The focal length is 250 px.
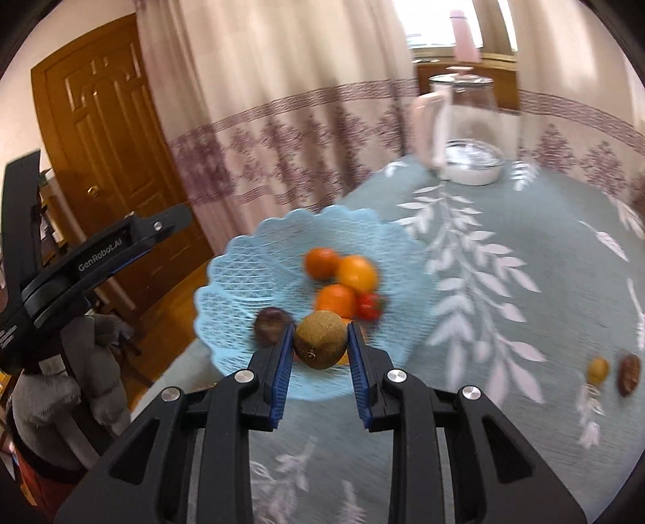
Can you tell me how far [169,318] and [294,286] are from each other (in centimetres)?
151.0

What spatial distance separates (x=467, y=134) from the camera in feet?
1.17

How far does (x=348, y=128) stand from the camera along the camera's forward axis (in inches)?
25.21

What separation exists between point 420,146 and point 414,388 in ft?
1.24

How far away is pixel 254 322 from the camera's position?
21.4cm

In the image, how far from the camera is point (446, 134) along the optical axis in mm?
324

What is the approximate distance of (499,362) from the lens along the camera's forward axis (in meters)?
0.16

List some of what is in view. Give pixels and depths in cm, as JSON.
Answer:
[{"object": "pink handle", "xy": [424, 129], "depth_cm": 31.4}, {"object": "brown kiwi", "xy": [321, 339], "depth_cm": 10.8}, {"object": "light blue lattice basket", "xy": [242, 278], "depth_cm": 26.2}, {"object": "dark purple fruit", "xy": [271, 323], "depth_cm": 21.1}, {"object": "red tomato", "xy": [369, 306], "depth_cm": 21.4}]

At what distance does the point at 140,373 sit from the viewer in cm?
101.0

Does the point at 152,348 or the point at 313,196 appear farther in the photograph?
the point at 152,348

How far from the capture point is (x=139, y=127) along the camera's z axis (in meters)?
1.08

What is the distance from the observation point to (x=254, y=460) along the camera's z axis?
15.1 cm

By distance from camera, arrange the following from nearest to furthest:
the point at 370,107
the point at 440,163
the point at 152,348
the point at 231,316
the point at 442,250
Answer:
the point at 231,316 < the point at 442,250 < the point at 440,163 < the point at 370,107 < the point at 152,348

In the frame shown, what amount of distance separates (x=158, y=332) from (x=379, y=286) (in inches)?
62.61

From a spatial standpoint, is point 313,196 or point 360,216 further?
point 313,196

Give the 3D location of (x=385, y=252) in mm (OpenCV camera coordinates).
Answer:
(68, -14, 253)

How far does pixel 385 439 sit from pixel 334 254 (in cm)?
18.4

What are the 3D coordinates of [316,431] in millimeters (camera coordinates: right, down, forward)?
(-3, 130, 162)
